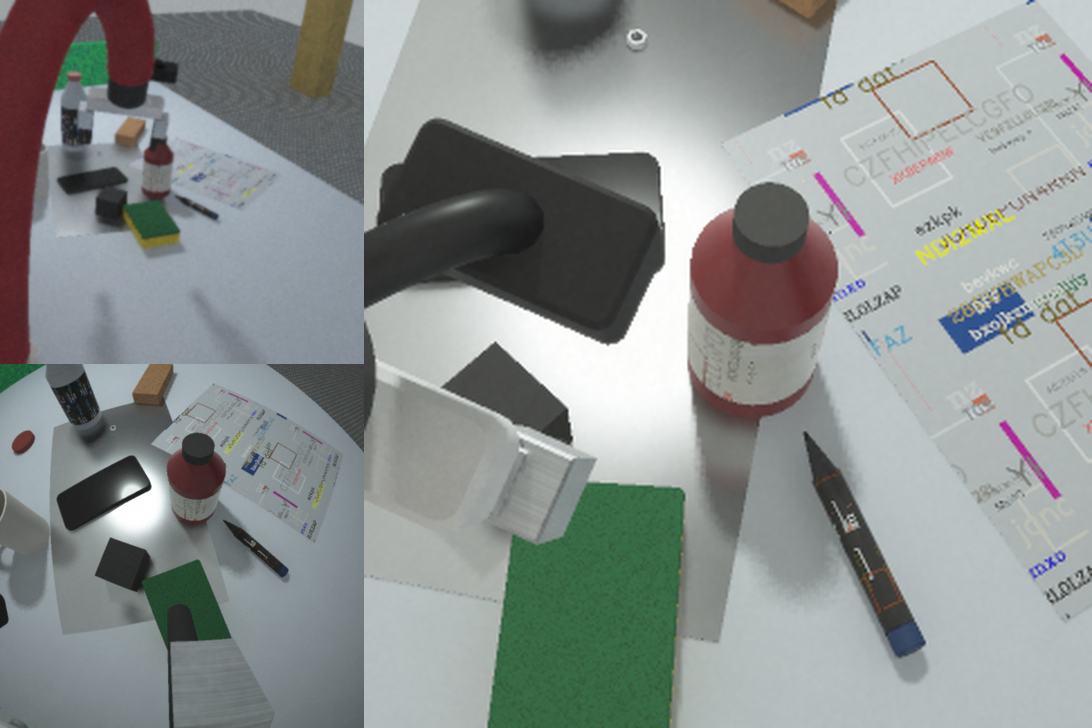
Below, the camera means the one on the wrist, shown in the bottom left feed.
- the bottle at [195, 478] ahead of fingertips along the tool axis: 0.109 m
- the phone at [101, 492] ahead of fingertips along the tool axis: 0.220 m
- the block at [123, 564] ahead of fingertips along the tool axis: 0.147 m
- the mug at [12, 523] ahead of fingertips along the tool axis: 0.128 m
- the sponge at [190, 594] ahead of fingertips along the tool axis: 0.138 m
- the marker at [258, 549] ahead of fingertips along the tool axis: 0.166 m
